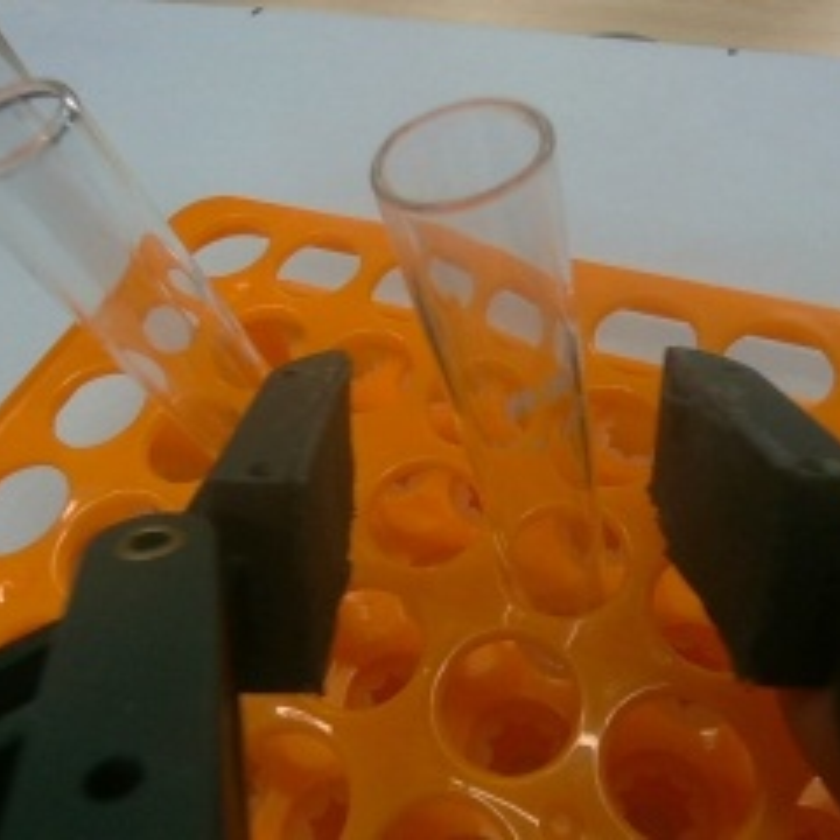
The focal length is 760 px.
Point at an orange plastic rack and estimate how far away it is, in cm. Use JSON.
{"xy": [509, 722], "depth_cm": 10.1}
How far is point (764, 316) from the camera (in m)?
0.133
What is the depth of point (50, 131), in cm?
7.0
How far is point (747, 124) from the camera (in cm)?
24.4
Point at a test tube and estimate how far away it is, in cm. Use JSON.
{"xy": [26, 162], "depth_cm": 7.0}
